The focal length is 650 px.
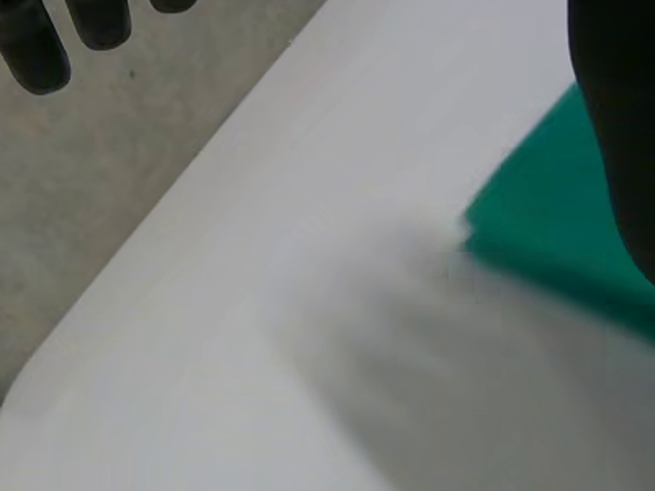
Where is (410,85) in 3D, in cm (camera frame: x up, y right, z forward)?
(9.9, 5.1, 39.9)

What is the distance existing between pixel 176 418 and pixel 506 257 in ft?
0.685

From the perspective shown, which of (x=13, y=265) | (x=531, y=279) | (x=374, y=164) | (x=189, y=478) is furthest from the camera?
(x=13, y=265)

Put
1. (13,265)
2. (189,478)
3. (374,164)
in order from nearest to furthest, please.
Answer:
(189,478) < (374,164) < (13,265)

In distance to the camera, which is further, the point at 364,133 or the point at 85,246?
the point at 85,246

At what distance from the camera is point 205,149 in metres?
0.661

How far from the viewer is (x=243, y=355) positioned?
34.8 centimetres

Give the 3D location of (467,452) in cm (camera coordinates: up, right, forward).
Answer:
(-6.8, 4.5, 21.4)

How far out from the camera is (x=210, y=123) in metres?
0.665

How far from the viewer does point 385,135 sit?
38.2cm

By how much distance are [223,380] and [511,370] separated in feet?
0.572

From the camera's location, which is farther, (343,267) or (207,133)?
(207,133)

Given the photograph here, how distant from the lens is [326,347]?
0.300 metres

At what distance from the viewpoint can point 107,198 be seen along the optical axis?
2.123 ft

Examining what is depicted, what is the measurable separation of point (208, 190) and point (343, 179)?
209 millimetres

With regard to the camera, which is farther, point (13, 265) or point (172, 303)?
point (13, 265)

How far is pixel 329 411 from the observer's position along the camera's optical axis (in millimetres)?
272

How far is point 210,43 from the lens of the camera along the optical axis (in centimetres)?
64.1

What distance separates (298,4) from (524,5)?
0.360m

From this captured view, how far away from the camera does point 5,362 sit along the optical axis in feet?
2.153

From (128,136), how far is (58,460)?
32.6cm

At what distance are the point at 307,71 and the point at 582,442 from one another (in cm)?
44.0

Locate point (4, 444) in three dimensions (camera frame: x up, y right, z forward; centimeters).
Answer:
(-17.6, -28.6, 55.5)
